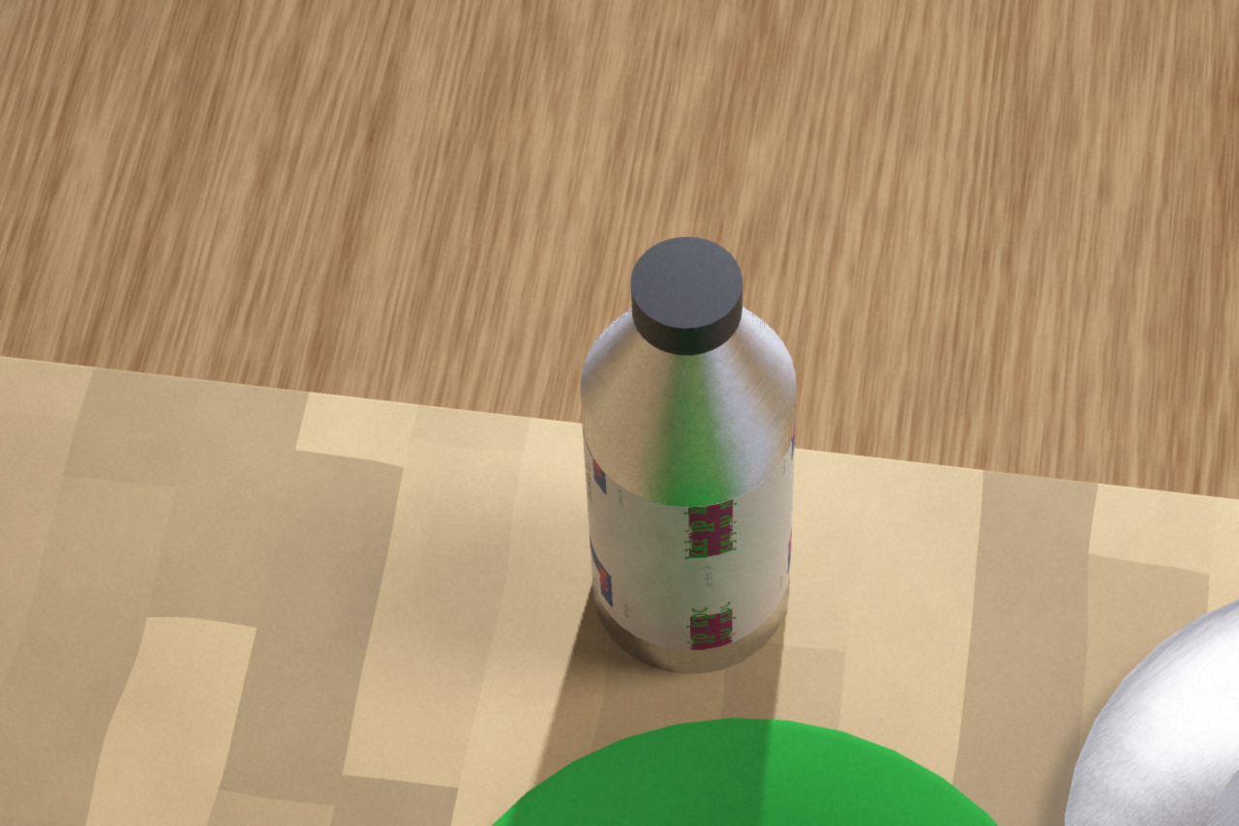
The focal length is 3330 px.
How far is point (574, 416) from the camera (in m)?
2.078
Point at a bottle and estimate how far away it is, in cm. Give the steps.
Pixel: (689, 465)
Edges: (585, 459), (794, 451)
Size in the image = √((794 − 585)² + (459 − 451)²) = 209 px
Physical size ≈ 5.9 cm
Depth = focal length × physical size / size in the image = 3330 × 5.9 / 209 = 94.0 cm
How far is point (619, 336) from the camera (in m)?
0.917
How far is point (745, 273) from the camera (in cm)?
213.4
